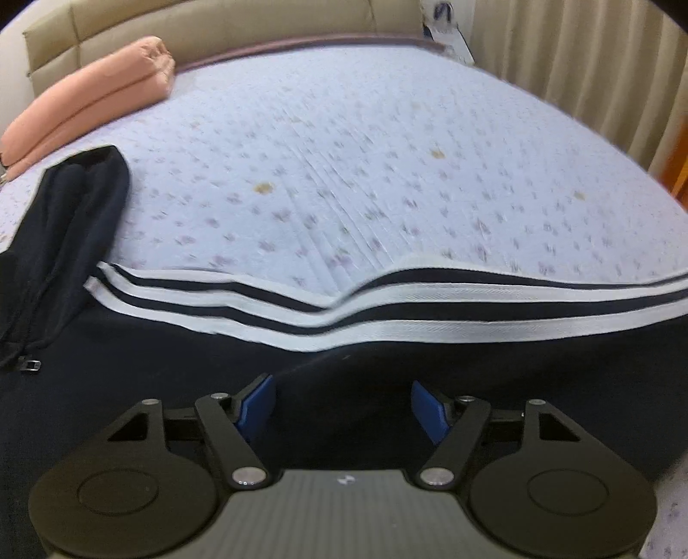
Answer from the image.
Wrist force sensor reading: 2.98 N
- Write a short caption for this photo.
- Black striped jacket laid on a bed
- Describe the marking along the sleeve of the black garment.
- three parallel white stripes
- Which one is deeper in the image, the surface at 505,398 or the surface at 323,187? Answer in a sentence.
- Of the surface at 323,187 and the surface at 505,398, the one sitting further away is the surface at 323,187.
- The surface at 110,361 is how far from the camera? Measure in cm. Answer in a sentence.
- Measured from the camera, the surface at 110,361 is 17.8 centimetres away.
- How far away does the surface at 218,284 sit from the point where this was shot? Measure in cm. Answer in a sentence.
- The camera is separated from the surface at 218,284 by 22.7 centimetres.
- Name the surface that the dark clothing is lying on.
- a bed with a pale patterned cover
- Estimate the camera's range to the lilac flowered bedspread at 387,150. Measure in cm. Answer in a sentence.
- From where the picture was taken, the lilac flowered bedspread at 387,150 is about 37.7 centimetres away.
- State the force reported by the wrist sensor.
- The wrist sensor reports a force of 2.98 N.
